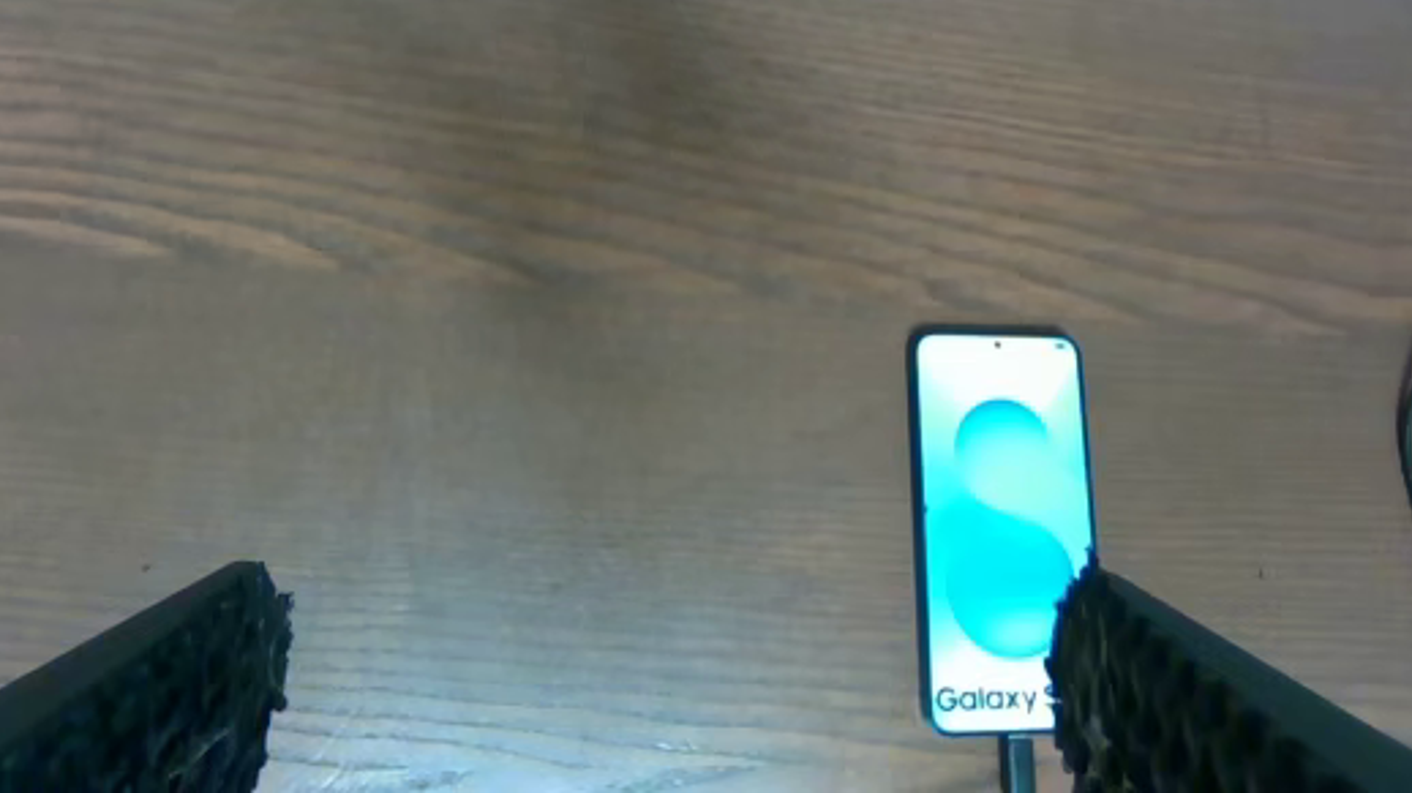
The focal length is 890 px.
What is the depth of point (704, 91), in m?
0.382
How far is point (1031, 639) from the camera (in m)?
0.348
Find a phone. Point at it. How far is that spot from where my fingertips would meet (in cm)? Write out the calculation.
Where the fingertips would meet: pixel (668, 617), depth: about 9.5 cm
Phone: pixel (993, 374), depth: about 36.7 cm
Forward = object depth - fingertip depth = 36.7 - 9.5 = 27.2 cm
Right of the fingertips: about 13.2 cm
Down from the fingertips: about -0.4 cm
Straight-line distance = sqrt(forward^2 + right^2 + down^2) = sqrt(27.2^2 + 13.2^2 + (-0.4)^2) = 30.2 cm
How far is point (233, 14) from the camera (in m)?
0.356
